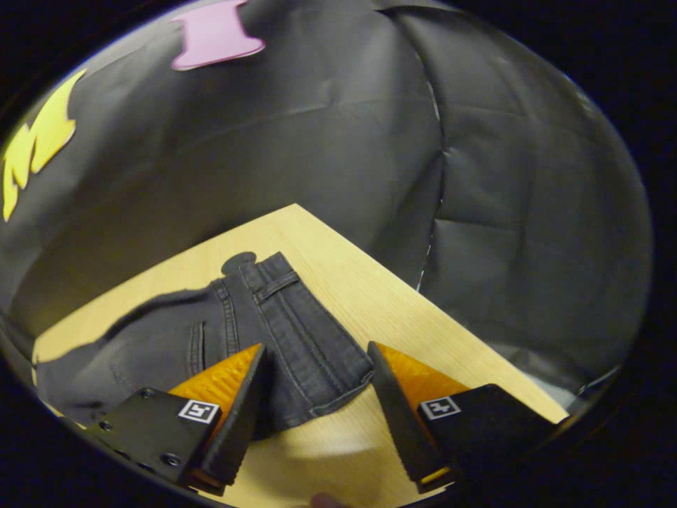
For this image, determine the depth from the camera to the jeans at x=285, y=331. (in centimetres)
16.6
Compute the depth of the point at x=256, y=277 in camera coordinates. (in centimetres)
23.0
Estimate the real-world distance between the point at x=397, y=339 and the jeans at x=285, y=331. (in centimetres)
8.7
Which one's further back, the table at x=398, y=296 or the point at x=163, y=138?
point at x=163, y=138
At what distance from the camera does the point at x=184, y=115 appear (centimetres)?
23.2
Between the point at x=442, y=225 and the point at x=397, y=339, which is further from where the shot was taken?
point at x=442, y=225
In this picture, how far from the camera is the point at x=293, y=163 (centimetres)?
38.8
